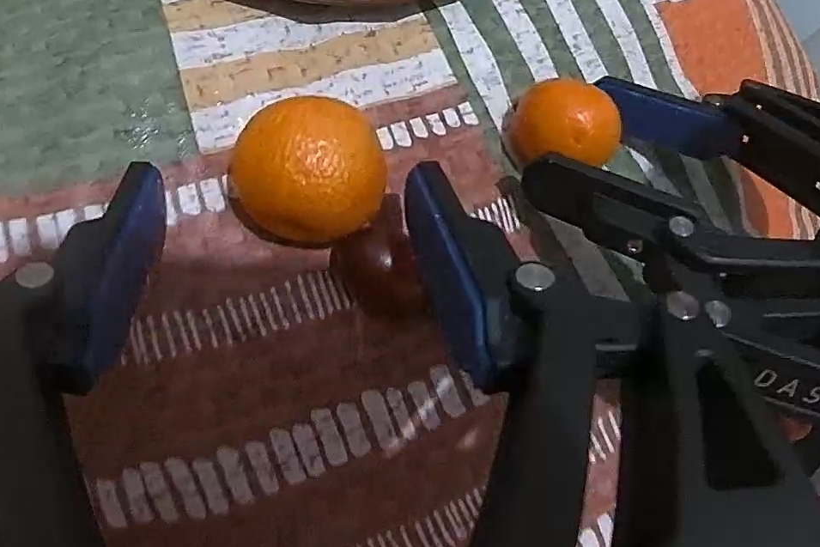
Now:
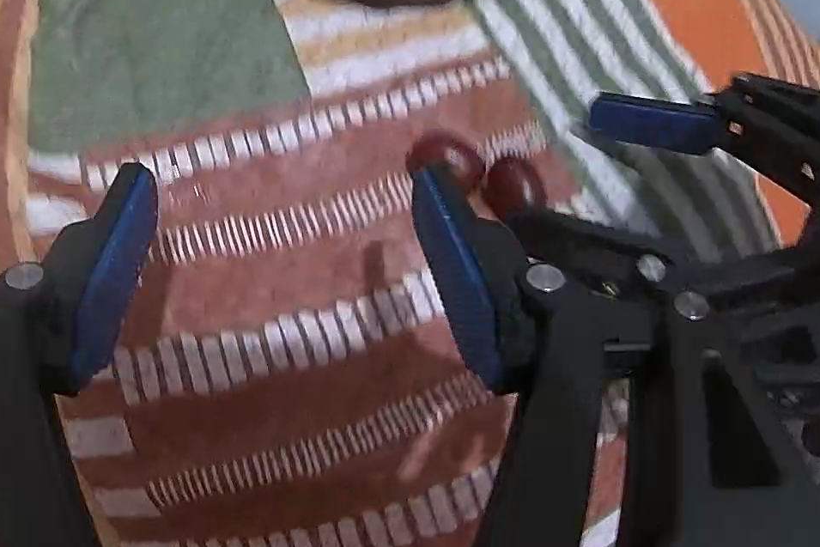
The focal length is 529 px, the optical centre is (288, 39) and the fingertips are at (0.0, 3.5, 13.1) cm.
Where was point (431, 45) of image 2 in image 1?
[375, 76]
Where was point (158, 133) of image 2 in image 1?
out of view
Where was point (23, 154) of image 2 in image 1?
out of view
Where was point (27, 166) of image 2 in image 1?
out of view
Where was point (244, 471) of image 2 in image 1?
out of view
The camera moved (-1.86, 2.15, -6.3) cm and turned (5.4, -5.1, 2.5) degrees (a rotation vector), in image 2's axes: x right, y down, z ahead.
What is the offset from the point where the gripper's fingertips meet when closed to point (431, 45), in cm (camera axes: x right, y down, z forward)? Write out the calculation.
Same point in image 1: (375, 76)
Lens distortion: small
Corrected for the turn = (375, 76) rotated by (-5.4, 5.1, -2.5) degrees = (428, 123)
Shift in y = 123 - 45 = 78 px
Pixels from centre = 123 - 39 = 84 px
Depth = (focal length · move down - pixels from centre · move ahead) / shift = (529 · 2.15 - 84 · (-6.3)) / 78 = (1137.35 - (-529.2)) / 78 = 1666.55 / 78 = 21.4 cm
Right of the camera = (x - centre x) · depth / focal length = (431 - 288) · 21.4 / 529 = 5.8 cm
Down from the camera = (y - centre y) · depth / focal length = (45 - 39) · 21.4 / 529 = 0.2 cm
From the fingertips = (right, down, depth) - fingertips = (5.8, 0.2, 21.4) - (0.0, 3.5, 13.1) = (5.8, -3.3, 8.3) cm
Between the fingers? no
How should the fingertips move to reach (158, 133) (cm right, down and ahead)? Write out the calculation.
Same point in image 1: out of view, so can't triangulate
Depth ≈ 18.5 cm
Right of the camera ≈ -4.7 cm
Down from the camera ≈ 3.4 cm
From the fingertips = (right, down, depth) - fingertips = (-4.7, 3.4, 18.5) - (0.0, 3.5, 13.1) = (-4.7, -0.1, 5.4) cm
Between the fingers? no
